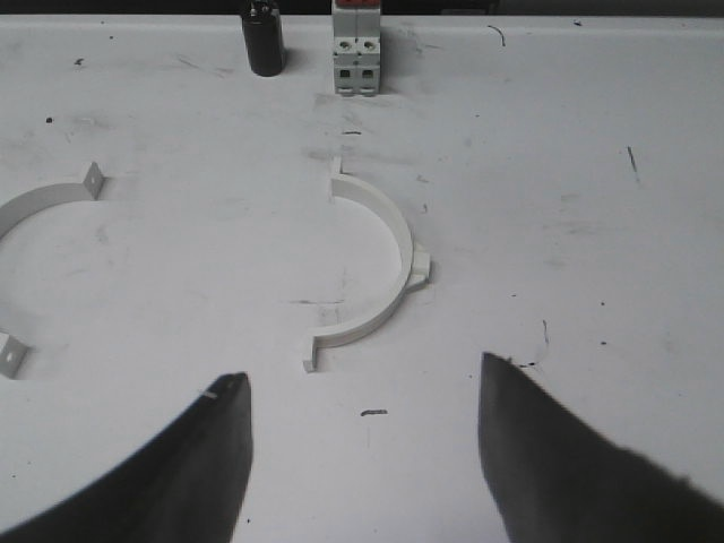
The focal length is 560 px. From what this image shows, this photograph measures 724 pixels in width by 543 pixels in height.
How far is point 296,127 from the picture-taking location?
432mm

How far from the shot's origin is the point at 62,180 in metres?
0.382

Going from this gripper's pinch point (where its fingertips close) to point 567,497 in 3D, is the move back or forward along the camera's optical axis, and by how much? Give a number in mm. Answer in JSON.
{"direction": "back", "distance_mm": 42}

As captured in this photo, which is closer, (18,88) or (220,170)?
(220,170)

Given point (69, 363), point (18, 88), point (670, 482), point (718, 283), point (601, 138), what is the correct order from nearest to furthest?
1. point (670, 482)
2. point (69, 363)
3. point (718, 283)
4. point (601, 138)
5. point (18, 88)

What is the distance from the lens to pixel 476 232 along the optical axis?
384mm

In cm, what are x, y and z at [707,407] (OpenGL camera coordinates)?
(20.2, -8.6, -32.5)

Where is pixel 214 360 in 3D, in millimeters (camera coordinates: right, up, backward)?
(-88, -62, -340)

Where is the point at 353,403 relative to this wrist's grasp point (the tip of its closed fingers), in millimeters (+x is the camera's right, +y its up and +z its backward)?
(-6, -53, -210)

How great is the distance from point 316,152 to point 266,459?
0.222 metres

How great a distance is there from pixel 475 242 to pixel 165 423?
0.226m

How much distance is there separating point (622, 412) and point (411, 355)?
0.408 ft

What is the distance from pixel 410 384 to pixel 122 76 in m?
0.340

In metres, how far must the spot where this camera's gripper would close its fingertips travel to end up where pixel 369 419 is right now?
0.214

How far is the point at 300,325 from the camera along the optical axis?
0.351 meters

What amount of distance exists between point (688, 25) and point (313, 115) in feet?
1.098

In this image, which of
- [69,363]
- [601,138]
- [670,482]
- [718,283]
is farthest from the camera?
[601,138]

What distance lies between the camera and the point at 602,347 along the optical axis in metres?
0.343

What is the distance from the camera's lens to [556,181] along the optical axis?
0.405 m

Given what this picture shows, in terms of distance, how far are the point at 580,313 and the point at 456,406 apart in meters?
0.102

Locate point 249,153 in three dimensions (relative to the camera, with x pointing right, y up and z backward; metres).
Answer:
(-0.082, 0.079, -0.420)

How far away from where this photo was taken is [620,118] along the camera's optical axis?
43.5cm

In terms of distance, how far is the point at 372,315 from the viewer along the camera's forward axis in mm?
342

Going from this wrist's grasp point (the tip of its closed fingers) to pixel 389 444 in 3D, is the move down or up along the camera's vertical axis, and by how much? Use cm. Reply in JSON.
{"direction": "down", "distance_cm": 7.3}

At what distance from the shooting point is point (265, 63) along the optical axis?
1.470 feet

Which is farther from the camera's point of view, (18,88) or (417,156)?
(18,88)
